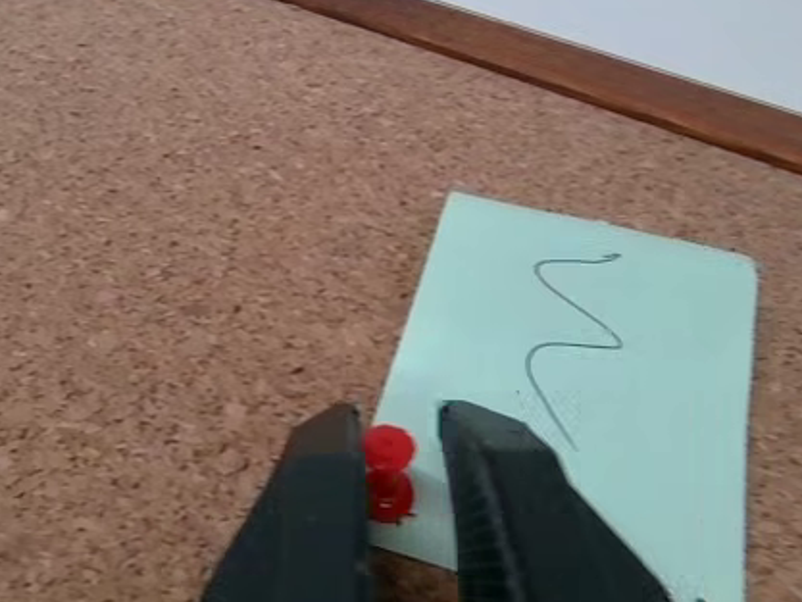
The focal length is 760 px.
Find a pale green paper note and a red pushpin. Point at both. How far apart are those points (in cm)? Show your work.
Pale green paper note: pixel (645, 426), depth ≈ 10.8 cm
Red pushpin: pixel (387, 445), depth ≈ 9.3 cm
Gap across the image ≈ 3.8 cm
Depth gap = 10.8 - 9.3 = 1.5 cm
Straight-line distance = √(gap across the image² + depth gap²) = √(3.8² + 1.5²) = 4.1 cm
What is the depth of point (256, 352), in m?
0.12
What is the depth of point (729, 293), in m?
0.12
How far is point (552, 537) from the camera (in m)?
0.07
